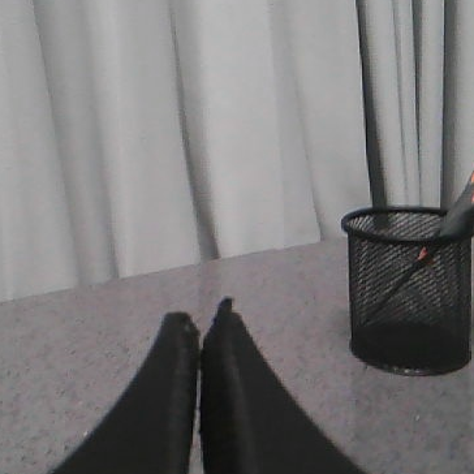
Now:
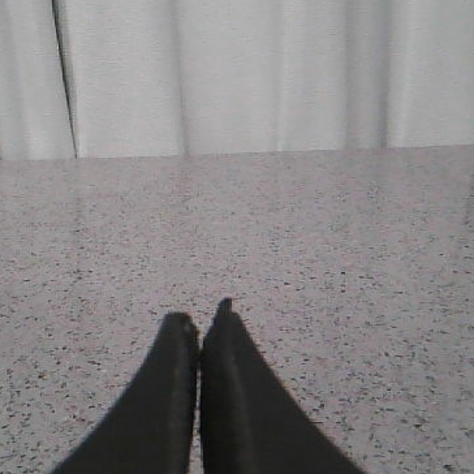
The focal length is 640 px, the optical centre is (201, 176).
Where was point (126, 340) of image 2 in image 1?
out of view
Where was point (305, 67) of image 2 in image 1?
[24, 213]
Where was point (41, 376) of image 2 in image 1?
out of view
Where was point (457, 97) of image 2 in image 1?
[174, 224]
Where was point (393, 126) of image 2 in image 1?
[121, 259]
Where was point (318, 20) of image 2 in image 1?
[31, 167]
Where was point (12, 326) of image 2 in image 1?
out of view
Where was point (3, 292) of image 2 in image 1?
out of view
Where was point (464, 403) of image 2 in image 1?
out of view
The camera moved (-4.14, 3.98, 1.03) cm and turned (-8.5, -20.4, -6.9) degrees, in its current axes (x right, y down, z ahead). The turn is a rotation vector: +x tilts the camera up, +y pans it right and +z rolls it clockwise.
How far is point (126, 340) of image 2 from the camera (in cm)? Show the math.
Match in image 1: out of view, so can't triangulate
Estimated depth ≈ 32.1 cm
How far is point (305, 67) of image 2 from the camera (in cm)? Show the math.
Match in image 1: (24, 213)
Lens distortion: small
Corrected for the turn = (24, 213) rotated by (8.5, 20.4, 6.9) degrees = (259, 110)
Parallax in x = 259 − 305 = -46 px
Pixels from centre = 259 − 201 = 58 px
Depth = (focal length × move right − pixels from centre × move ahead) ÷ parallax = (640 × (-4.14) − 58 × 1.03) ÷ (-46) = (-2649.6 − 59.74) ÷ (-46) = -2709.34 ÷ (-46) = 58.9 cm
